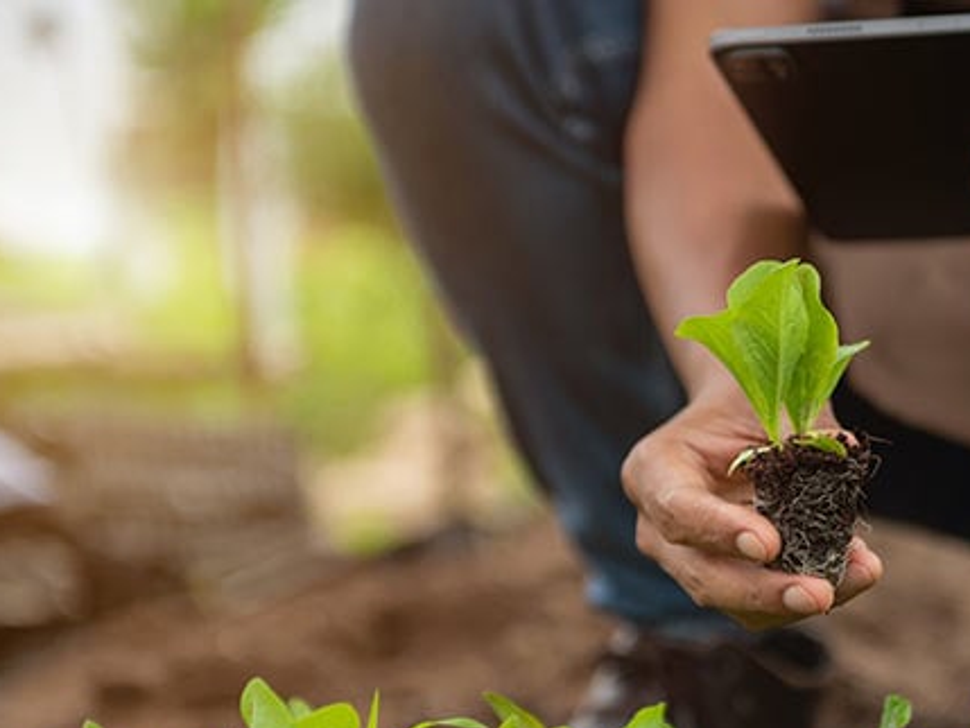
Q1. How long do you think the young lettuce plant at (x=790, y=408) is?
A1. Approx. 11.4 centimetres.

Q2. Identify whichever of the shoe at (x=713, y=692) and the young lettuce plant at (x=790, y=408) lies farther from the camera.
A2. The shoe.

